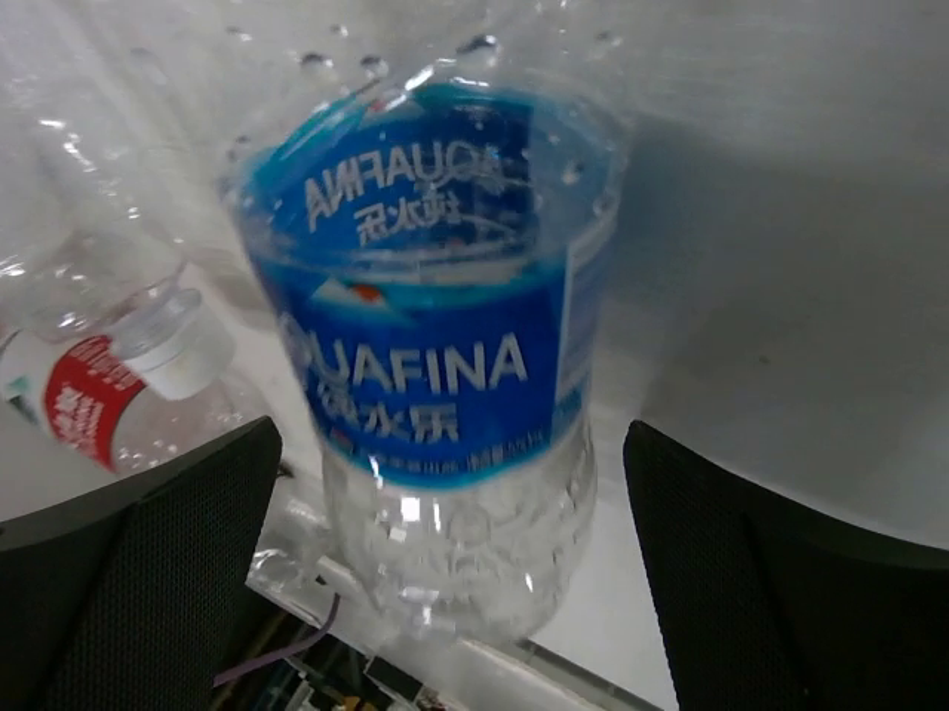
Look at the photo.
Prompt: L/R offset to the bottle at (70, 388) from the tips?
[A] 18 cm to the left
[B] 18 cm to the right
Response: A

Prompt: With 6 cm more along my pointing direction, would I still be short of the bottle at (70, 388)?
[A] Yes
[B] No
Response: A

